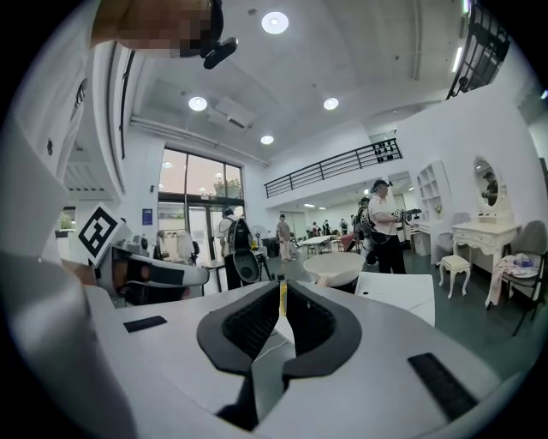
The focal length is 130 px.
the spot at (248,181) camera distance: 5878 mm.
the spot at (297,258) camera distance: 4440 mm.
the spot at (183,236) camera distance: 3276 mm.
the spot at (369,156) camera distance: 3946 mm.
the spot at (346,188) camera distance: 4544 mm.
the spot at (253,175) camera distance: 6219 mm.
